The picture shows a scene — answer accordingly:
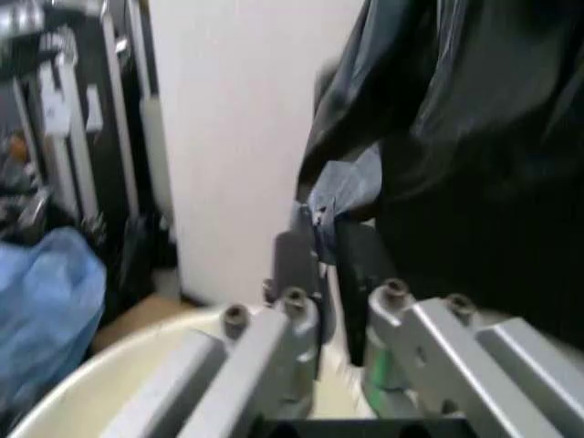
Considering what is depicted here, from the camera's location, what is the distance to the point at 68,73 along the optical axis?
0.994 metres

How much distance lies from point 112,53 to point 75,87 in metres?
0.155

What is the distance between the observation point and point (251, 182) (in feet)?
2.103

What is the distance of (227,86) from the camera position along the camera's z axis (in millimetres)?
630

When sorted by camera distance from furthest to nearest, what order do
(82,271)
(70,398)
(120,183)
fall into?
(120,183) → (82,271) → (70,398)

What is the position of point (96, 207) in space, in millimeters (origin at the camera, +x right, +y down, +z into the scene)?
(-712, -40, 1090)

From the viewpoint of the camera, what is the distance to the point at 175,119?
76.6cm

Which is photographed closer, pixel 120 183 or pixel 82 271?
pixel 82 271

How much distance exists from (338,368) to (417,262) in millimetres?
218

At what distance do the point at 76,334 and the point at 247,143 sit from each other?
466 millimetres

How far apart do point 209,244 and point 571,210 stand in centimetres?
69.1

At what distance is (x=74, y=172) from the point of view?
3.453ft

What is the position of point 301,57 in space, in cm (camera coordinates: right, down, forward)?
(2.2, -21.2, 51.1)

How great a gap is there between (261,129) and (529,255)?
45.2 centimetres

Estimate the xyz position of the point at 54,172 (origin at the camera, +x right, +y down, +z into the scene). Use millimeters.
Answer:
(-827, -132, 1036)

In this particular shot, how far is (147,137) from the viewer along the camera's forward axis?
1165 mm

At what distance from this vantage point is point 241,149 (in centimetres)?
63.9

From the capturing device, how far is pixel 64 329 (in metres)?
0.616

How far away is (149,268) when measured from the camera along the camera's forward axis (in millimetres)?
946

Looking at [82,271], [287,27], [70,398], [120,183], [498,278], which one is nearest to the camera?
[70,398]

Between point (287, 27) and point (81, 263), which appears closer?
point (287, 27)

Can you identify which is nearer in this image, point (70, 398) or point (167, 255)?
point (70, 398)

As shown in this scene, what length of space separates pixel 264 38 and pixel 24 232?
598 millimetres
